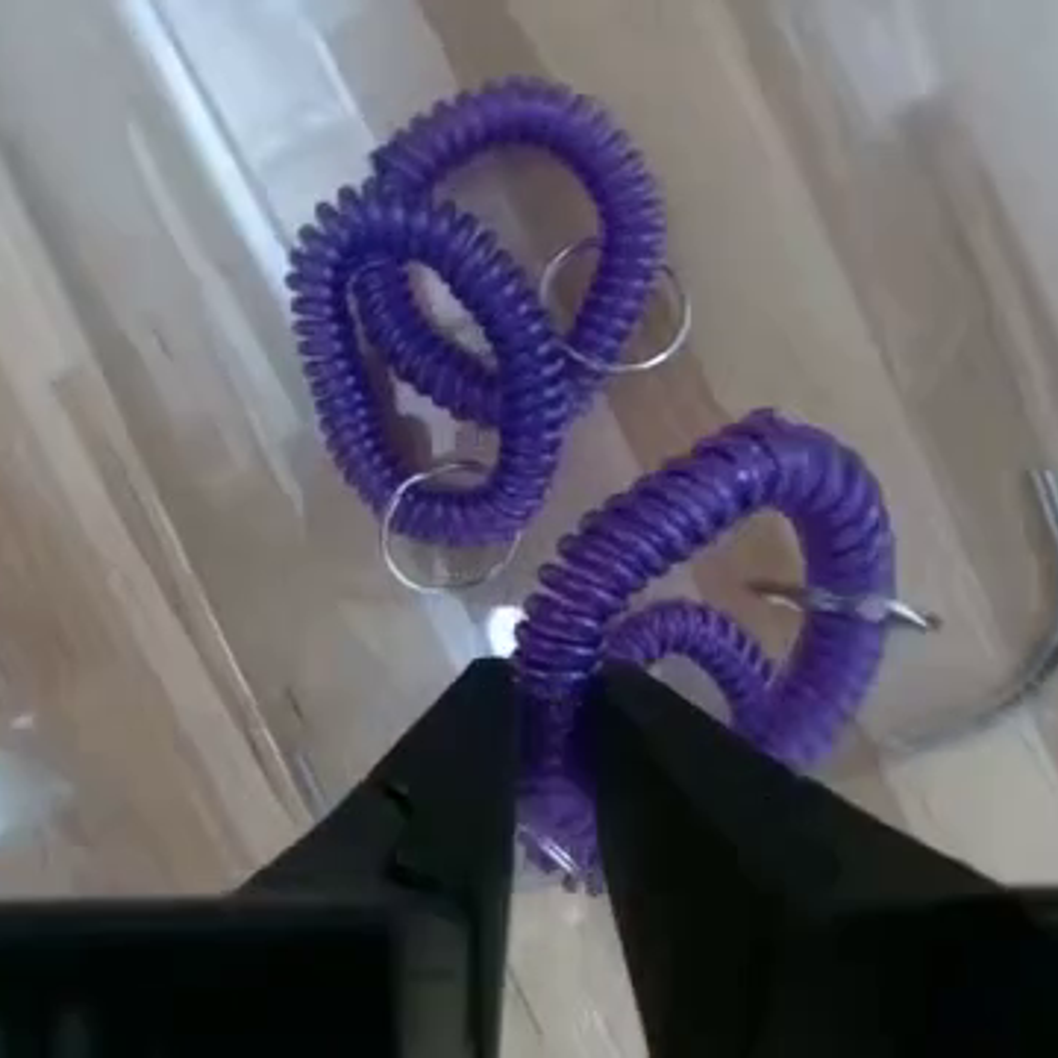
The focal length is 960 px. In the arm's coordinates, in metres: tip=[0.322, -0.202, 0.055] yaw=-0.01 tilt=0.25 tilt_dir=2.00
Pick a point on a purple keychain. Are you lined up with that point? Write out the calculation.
Purple keychain: pixel (736, 574)
Going straight down, the gripper lands at: (555, 695)
Offset right in the picture ≈ 0.029 m
Offset up in the picture ≈ 0.005 m
Picture right, in the arm's axes = (cos(yaw), sin(yaw)) = (cos(-0.01), sin(-0.01)) = (1.000, -0.010)
Picture up, in the arm's axes = (-sin(yaw), cos(yaw)) = (0.010, 1.000)
Move = offset right × picture right + offset up × picture up = 0.029 × (1.000, -0.010) + 0.005 × (0.010, 1.000) = (0.029, 0.005) m
Goal = tip + move = (0.322, -0.202) + (0.029, 0.005) = (0.351, -0.197) m
Distance to move = √(0.029² + 0.005²) = 0.029 m
Lined up (within 0.02 m)? 0.029 ≥ 0.02, so no
